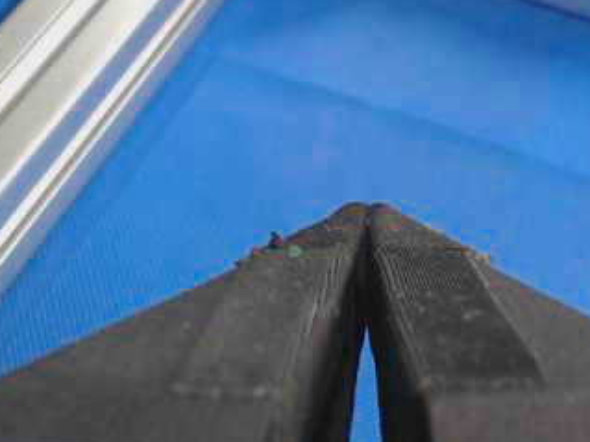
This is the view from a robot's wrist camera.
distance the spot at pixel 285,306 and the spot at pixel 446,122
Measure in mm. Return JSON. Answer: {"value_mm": 209}
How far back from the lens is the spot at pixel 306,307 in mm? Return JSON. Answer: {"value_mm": 104}
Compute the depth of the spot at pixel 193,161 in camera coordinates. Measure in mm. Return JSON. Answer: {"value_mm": 296}
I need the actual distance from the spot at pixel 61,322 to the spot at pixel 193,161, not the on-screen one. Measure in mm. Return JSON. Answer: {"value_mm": 56}
